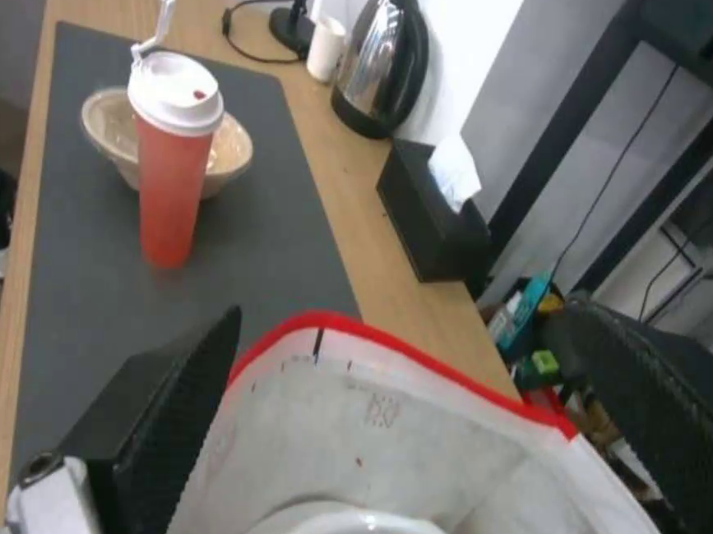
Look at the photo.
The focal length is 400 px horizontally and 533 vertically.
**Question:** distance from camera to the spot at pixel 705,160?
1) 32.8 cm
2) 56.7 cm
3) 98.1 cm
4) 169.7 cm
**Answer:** 3) 98.1 cm

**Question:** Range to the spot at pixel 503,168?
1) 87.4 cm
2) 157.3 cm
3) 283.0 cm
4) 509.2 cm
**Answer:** 1) 87.4 cm

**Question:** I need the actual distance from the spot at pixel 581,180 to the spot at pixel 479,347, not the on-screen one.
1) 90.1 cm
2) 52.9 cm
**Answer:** 2) 52.9 cm

